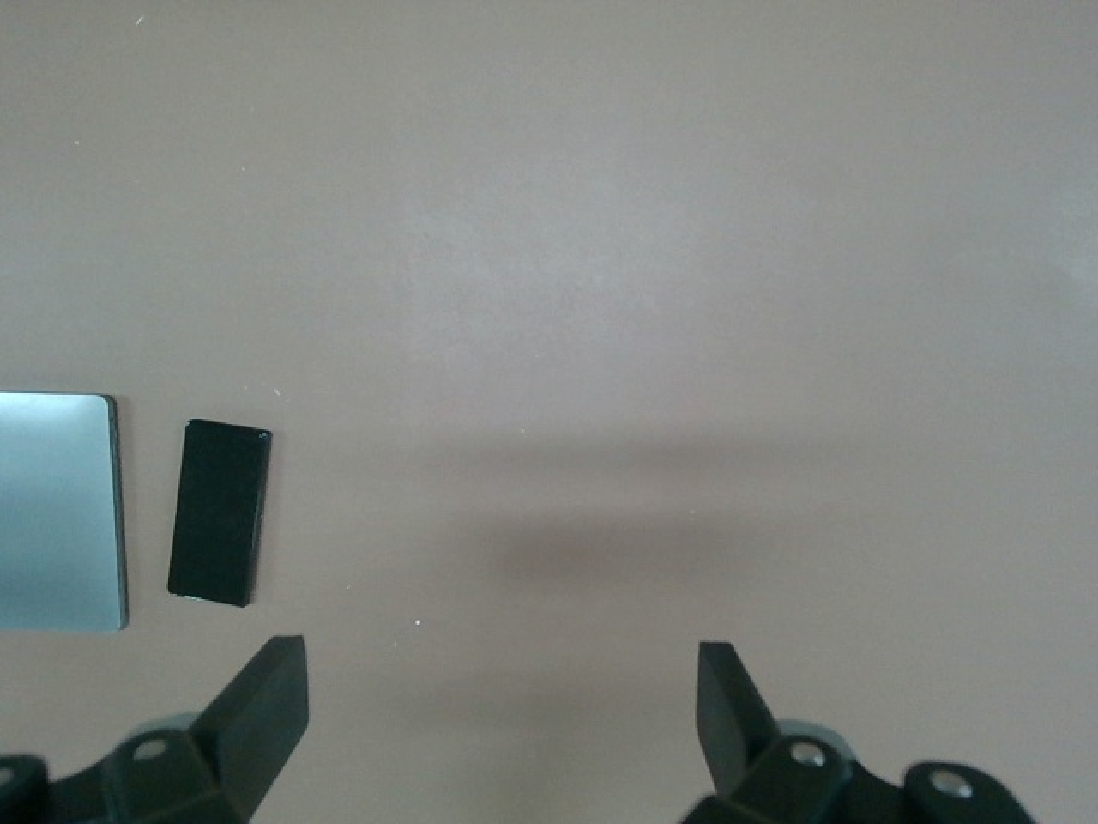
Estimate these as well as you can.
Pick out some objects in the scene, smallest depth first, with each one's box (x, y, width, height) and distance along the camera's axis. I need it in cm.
- black rectangular block: [168, 419, 103, 187], 56.4 cm
- silver laptop: [0, 393, 127, 239], 58.1 cm

